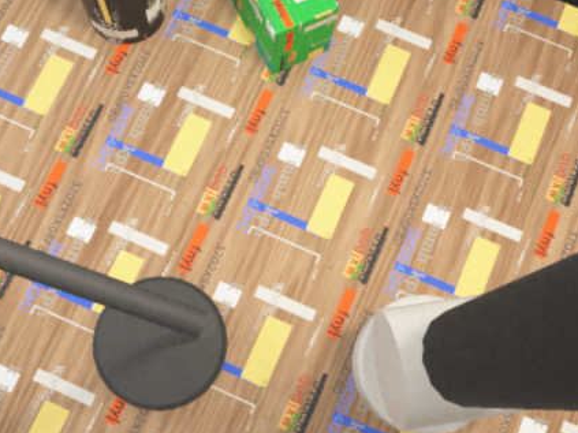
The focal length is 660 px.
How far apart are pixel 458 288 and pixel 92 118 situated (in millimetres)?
388

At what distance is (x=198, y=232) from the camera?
2.041ft

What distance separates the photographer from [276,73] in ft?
2.196

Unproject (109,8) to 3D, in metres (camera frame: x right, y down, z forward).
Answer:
(-0.162, -0.187, 0.603)

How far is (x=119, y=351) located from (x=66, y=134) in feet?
0.724

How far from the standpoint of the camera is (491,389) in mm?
361

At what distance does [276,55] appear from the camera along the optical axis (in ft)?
2.079

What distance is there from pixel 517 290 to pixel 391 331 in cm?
16.2

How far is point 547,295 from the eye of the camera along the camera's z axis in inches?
10.96

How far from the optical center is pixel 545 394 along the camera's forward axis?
0.993 ft

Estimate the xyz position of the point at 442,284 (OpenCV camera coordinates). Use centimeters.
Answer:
(14.4, 6.4, 62.5)

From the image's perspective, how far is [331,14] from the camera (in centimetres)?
61.3

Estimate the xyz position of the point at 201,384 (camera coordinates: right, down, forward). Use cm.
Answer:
(-7.6, 14.7, 56.7)

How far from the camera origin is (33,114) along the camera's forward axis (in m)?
0.642

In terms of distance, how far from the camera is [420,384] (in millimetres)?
455
